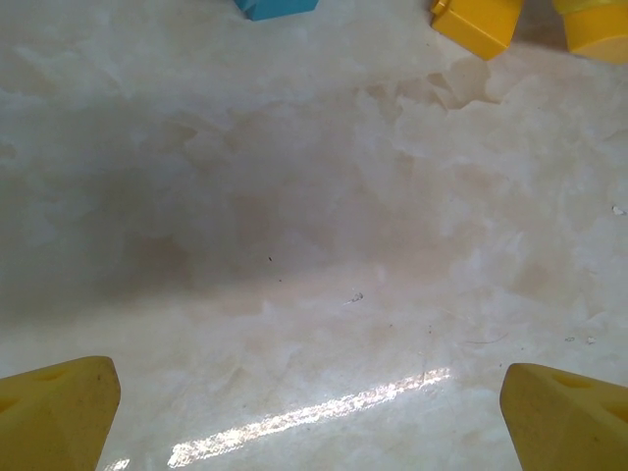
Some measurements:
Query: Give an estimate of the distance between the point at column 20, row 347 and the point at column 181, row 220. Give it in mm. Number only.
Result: 78
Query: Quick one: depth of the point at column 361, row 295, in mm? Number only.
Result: 188
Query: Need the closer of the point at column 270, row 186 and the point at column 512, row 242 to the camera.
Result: point at column 270, row 186
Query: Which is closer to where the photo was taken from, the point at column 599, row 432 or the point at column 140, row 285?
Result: point at column 599, row 432
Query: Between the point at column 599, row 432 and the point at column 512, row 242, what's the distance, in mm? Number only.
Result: 165
